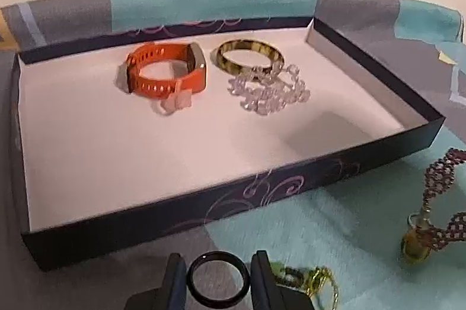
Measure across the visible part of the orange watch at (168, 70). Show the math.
True size ≈ 6.0 cm
Edges: (125, 70), (206, 70)
Apparent size = 206 - 125 = 81 px
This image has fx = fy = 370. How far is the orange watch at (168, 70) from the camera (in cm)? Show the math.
Depth = focal length × true size / apparent size = 370 × 6.0 / 81 = 27.4 cm
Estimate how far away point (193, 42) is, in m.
0.29
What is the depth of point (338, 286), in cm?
17.4
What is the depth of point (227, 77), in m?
0.30
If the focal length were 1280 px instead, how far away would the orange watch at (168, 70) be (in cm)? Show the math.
Depth = focal length × true size / apparent size = 1280 × 6.0 / 81 = 94.8 cm
